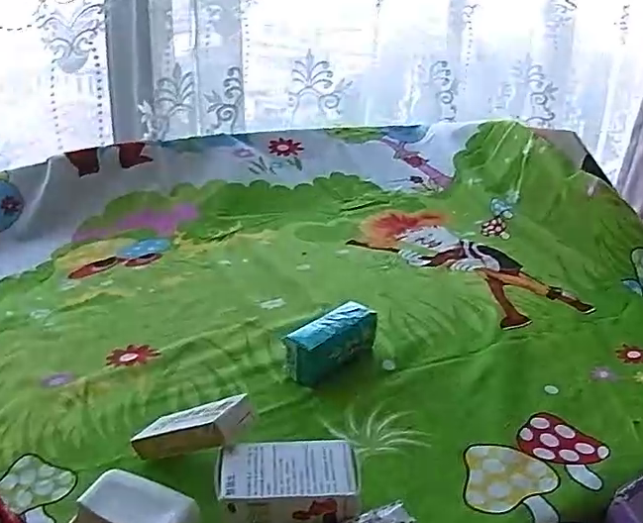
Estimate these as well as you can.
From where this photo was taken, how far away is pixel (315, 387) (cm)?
~40.5 centimeters
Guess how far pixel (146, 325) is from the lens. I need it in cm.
~48.1 centimeters
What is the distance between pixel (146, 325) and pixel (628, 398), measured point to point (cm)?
~38.0 centimeters
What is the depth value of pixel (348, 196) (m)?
~0.740 meters
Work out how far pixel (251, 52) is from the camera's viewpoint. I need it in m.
~0.817 meters
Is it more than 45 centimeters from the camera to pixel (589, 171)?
Yep
